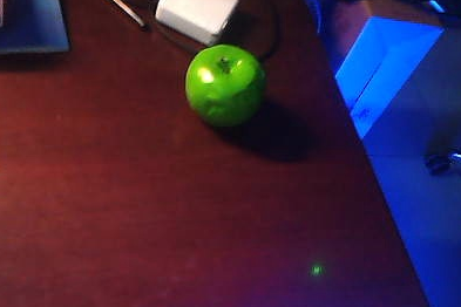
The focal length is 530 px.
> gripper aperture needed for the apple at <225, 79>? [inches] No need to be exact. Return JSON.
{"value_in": 3}
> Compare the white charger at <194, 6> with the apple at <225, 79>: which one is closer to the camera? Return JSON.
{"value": "apple"}
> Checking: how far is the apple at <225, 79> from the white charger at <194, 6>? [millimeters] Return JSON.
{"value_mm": 152}
